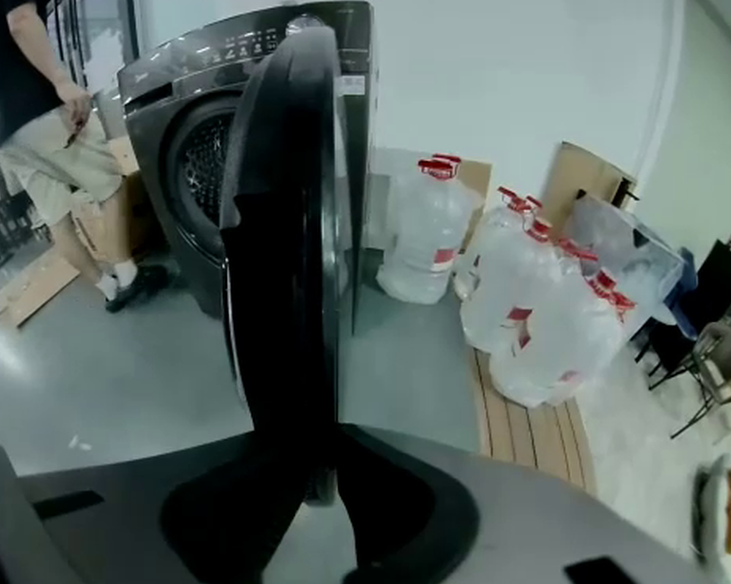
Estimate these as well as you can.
| the washing machine located at x=182, y=134 distance from lens | 36.4 cm |
| estimated depth of pixel x=457, y=220 | 72.7 cm |
| measured depth of pixel x=524, y=163 | 98.0 cm |
| distance camera to pixel x=442, y=313 | 88.9 cm |
| depth of pixel x=433, y=164 | 64.6 cm |
| pixel x=442, y=346 z-depth | 78.4 cm |
| d(the washing machine located at x=182, y=134, pixel x=457, y=220) | 76.2 cm |
